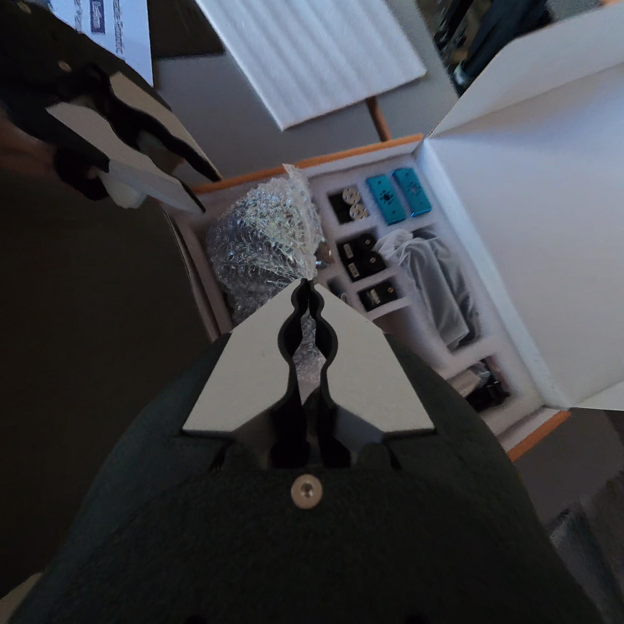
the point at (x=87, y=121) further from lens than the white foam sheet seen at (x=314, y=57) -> No.
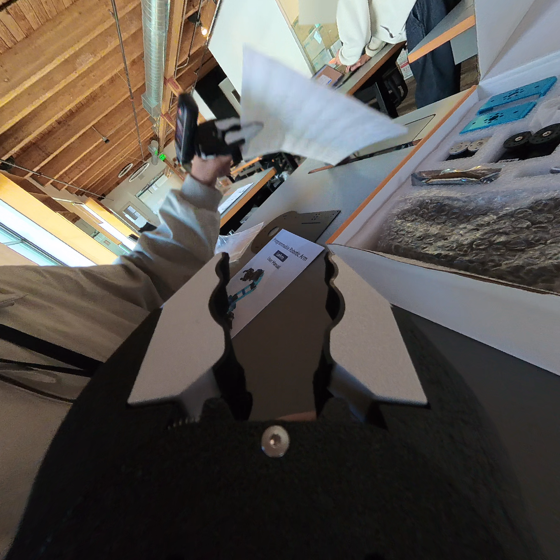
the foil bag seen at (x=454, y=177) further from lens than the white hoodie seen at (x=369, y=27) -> No.
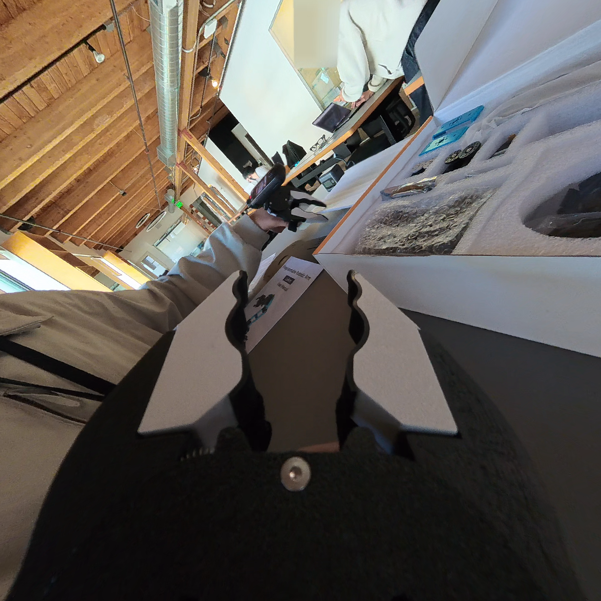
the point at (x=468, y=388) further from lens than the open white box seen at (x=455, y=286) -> No.
